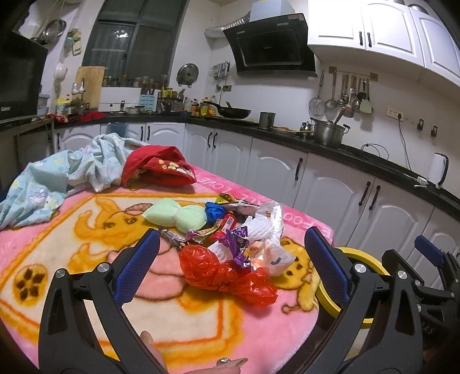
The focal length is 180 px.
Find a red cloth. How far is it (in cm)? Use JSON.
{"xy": [163, 165], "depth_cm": 46.8}
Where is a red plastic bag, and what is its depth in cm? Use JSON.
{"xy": [203, 272], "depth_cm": 19.4}
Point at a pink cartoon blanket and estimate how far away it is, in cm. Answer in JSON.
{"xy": [195, 326], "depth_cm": 16.1}
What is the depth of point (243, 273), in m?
0.21
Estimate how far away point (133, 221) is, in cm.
33.3
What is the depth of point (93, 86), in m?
1.19
